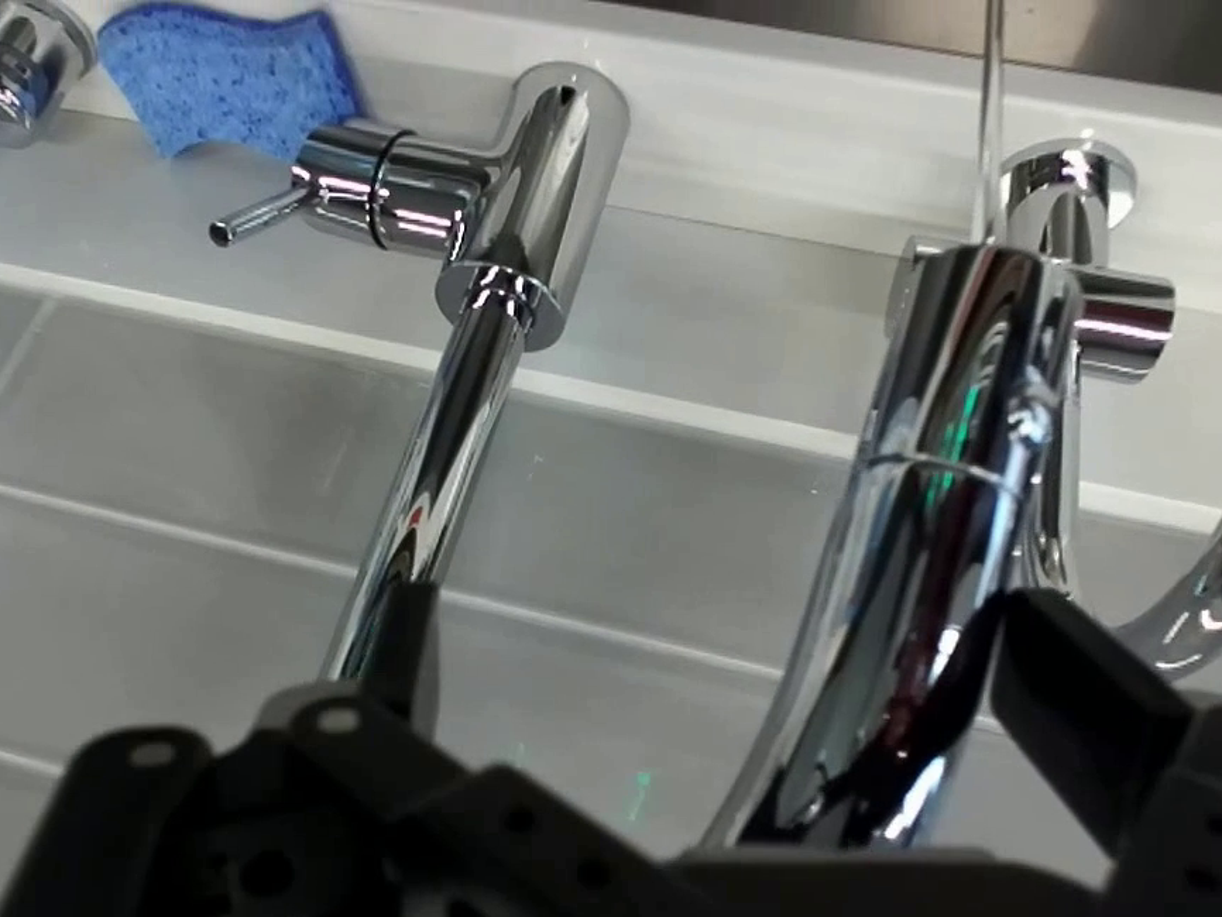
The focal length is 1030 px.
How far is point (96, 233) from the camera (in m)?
0.49
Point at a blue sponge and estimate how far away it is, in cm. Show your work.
Position in the image: (230, 79)
Opposite edges: (113, 79), (355, 84)
Apparent size = √((355 - 113)² + (84 - 79)²) = 242 px
True size ≈ 11.0 cm
Distance = focal length × true size / apparent size = 1030 × 11.0 / 242 = 46.8 cm
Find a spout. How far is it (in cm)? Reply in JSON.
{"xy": [851, 759], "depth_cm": 15.0}
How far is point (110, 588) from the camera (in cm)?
41.9
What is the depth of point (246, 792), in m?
0.11
